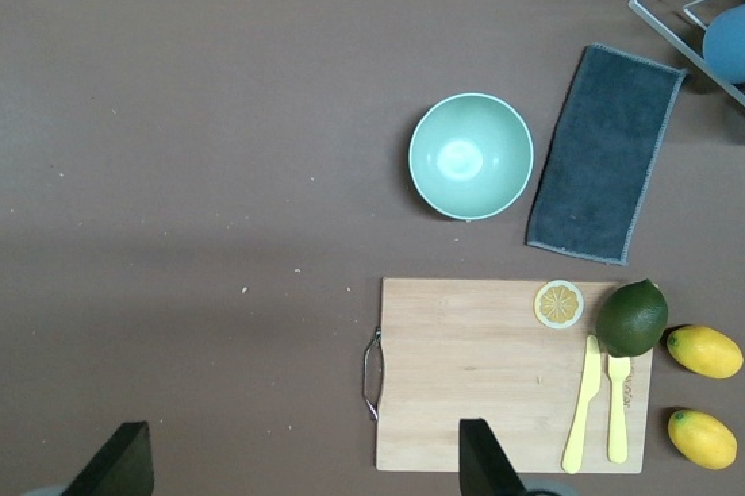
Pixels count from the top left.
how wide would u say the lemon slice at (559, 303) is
approx. 2.3 inches
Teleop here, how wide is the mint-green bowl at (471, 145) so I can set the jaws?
approx. 5.1 inches
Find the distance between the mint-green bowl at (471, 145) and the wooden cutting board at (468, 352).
approx. 9.5 inches
